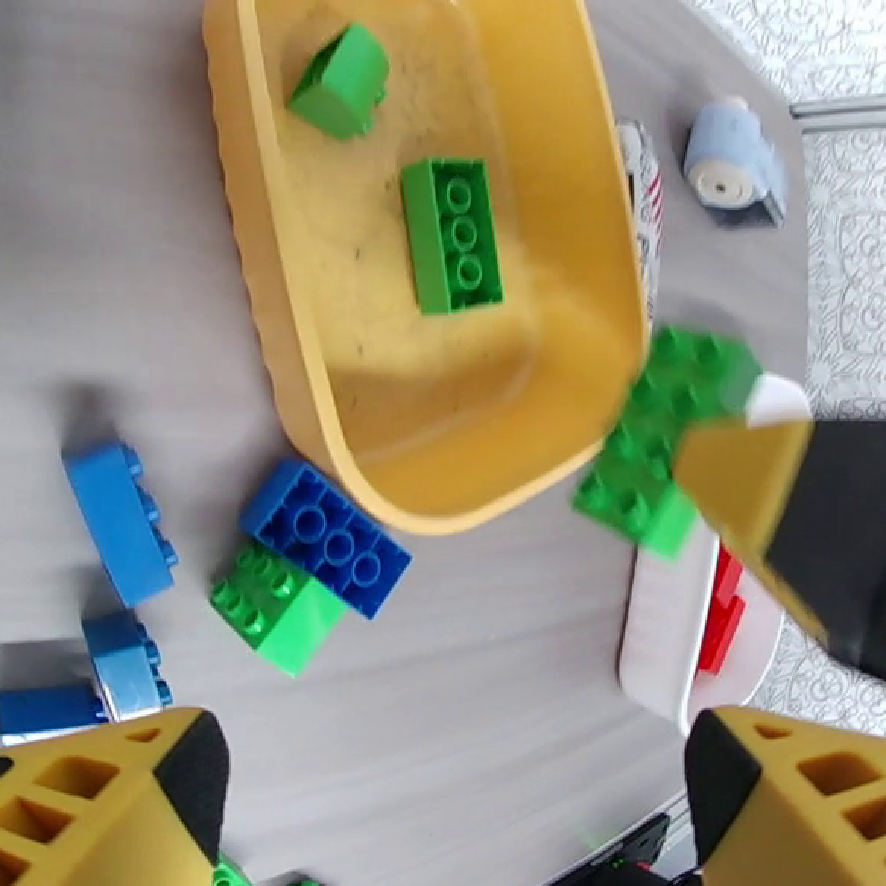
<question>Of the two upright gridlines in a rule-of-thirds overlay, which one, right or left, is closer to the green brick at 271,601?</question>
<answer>left</answer>
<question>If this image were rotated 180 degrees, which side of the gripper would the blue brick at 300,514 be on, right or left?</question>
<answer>right</answer>
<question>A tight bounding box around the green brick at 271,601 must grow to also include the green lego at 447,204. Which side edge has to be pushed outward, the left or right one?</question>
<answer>right</answer>
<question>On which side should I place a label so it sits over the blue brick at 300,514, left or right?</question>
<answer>left</answer>
